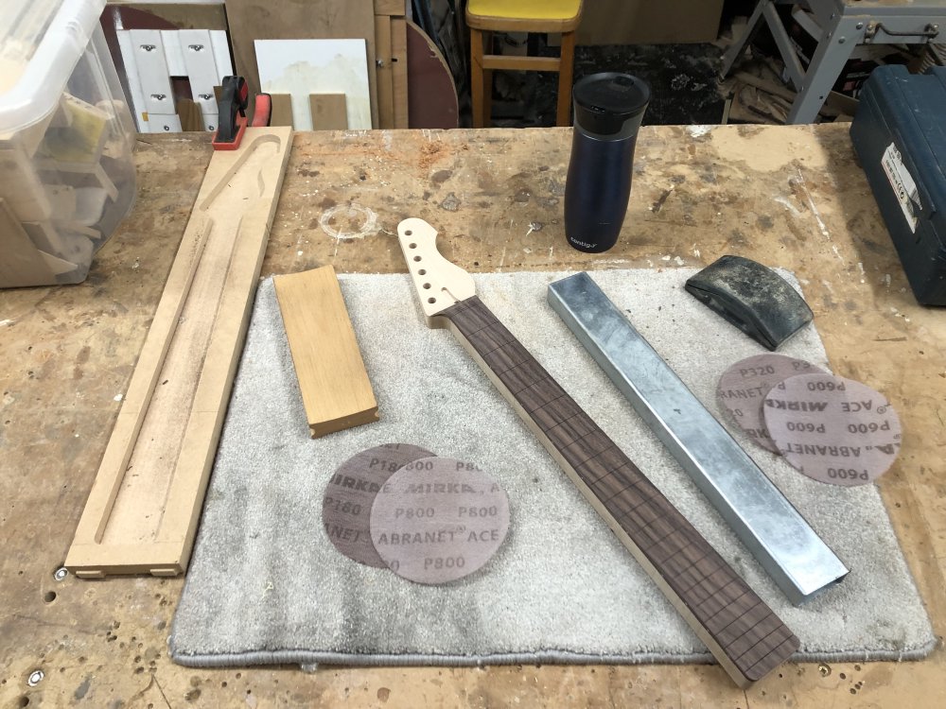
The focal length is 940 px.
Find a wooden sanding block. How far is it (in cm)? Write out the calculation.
Position in the image: (325, 353)
Opposite edges: (303, 271), (346, 426)
Span in pixels = sqrt((346 - 303)^2 + (426 - 271)^2) = 161 px
Real span: about 18.7 cm
Distance = focal length * real span / span in pixels = 940 * 18.7 / 161 = 109.2 cm
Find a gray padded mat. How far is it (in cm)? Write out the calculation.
Position in the image: (551, 524)
Opposite edges: (210, 495), (885, 518)
Span in pixels = sqrt((885 - 210)^2 + (518 - 495)^2) = 675 px
Real span: about 69.3 cm
Distance = focal length * real span / span in pixels = 940 * 69.3 / 675 = 96.5 cm
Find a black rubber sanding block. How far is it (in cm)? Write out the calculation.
Position in the image: (751, 299)
Opposite edges: (699, 272), (803, 326)
Span in pixels = sqrt((803 - 699)^2 + (326 - 272)^2) = 117 px
Real span: about 14.2 cm
Distance = focal length * real span / span in pixels = 940 * 14.2 / 117 = 114.1 cm
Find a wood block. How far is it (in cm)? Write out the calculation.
Position in the image: (183, 373)
Opposite edges: (118, 570), (266, 128)
Span in pixels = sqrt((266 - 118)^2 + (570 - 128)^2) = 466 px
Real span: about 53.4 cm
Distance = focal length * real span / span in pixels = 940 * 53.4 / 466 = 107.7 cm
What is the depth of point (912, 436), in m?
1.046
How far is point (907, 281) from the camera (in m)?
1.200
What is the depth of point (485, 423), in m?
1.057
